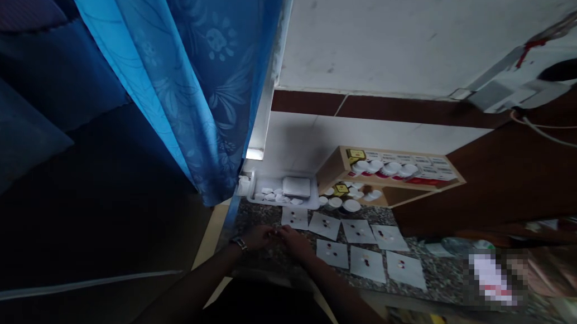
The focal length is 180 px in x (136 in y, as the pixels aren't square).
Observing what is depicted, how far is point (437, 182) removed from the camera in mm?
615

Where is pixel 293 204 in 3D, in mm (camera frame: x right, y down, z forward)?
(15, 223, 724)

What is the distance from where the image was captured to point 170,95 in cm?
30.1

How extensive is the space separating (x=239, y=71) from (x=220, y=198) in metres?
0.84

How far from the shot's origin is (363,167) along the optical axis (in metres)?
0.57

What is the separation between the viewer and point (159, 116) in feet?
1.25

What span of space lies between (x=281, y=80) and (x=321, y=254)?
27.50 inches

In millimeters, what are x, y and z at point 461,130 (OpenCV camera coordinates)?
(409, -105, 536)

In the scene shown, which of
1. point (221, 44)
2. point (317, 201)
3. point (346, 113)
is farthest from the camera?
point (317, 201)

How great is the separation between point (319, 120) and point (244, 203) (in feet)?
1.60

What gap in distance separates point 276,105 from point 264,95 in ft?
0.34

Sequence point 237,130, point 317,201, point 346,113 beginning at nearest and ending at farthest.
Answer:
point 237,130, point 346,113, point 317,201

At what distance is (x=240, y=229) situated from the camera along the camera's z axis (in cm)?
62.4

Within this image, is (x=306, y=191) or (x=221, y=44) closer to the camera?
(x=221, y=44)

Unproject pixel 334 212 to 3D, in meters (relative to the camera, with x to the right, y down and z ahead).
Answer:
(0.165, 0.259, 0.748)

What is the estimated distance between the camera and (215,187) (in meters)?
0.76

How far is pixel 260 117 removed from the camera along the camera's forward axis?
0.58 meters

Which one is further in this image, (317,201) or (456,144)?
(317,201)

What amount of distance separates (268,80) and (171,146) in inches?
15.56

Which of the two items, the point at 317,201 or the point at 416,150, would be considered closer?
the point at 416,150

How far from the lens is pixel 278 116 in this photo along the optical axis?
0.48 m

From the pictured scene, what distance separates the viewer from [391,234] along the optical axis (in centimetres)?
74.6

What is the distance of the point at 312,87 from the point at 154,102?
1.194 ft
